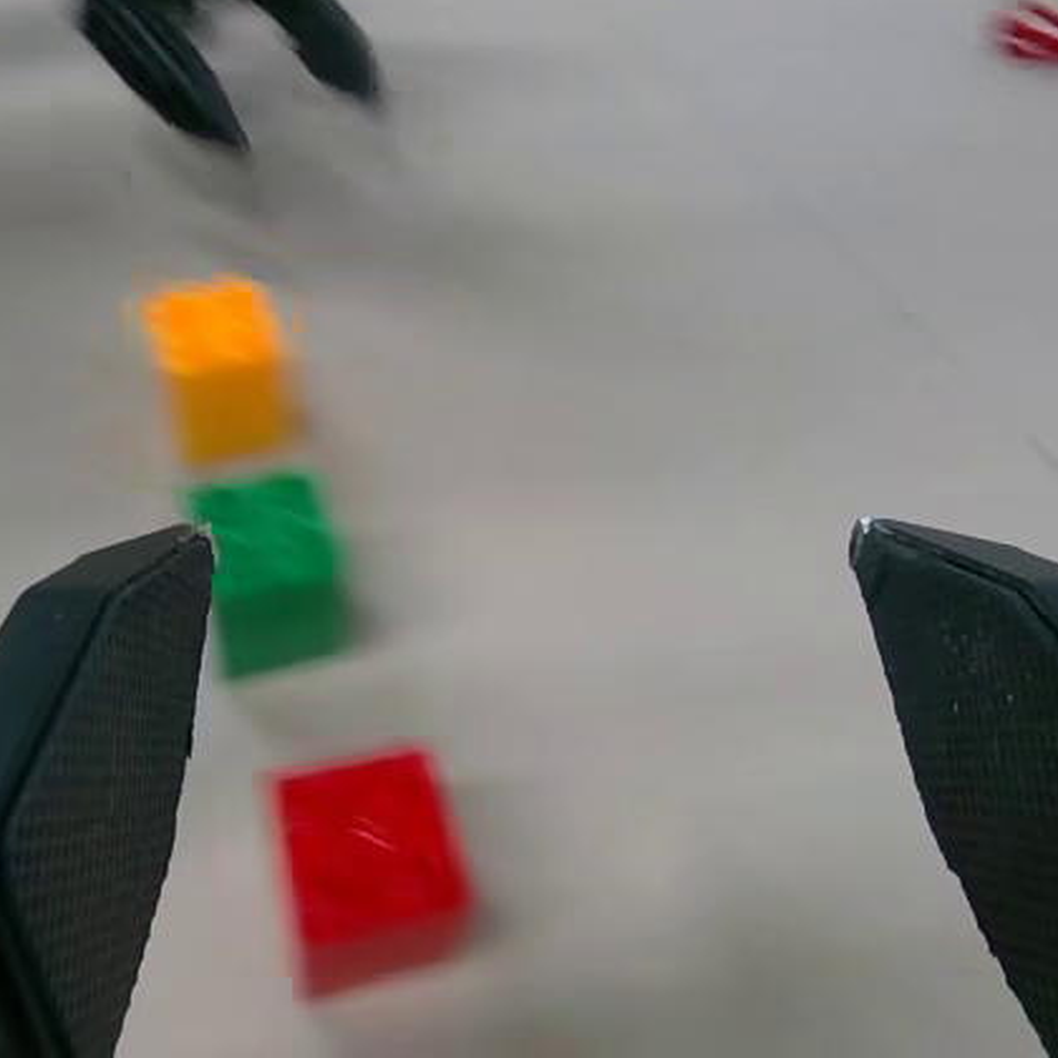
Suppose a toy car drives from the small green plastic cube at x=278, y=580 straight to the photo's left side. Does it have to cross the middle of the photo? No.
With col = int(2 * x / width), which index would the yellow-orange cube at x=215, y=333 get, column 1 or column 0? Column 0.
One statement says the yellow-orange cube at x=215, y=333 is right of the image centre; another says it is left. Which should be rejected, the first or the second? The first.
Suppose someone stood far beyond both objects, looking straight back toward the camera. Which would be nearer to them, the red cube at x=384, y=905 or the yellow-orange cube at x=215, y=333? The yellow-orange cube.
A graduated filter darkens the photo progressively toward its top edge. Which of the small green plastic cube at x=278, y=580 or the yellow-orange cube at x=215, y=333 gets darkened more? The yellow-orange cube.
